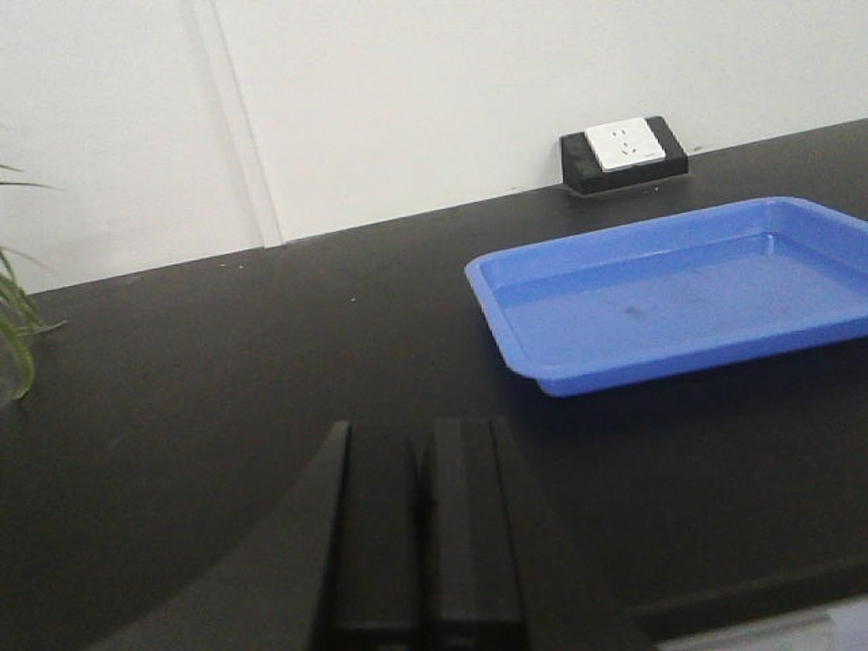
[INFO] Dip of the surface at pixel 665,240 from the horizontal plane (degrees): 71
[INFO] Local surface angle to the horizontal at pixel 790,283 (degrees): 1
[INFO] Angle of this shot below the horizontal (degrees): 24
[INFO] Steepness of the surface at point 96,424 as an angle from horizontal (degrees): 0
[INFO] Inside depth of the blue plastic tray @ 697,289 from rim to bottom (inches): 1.2
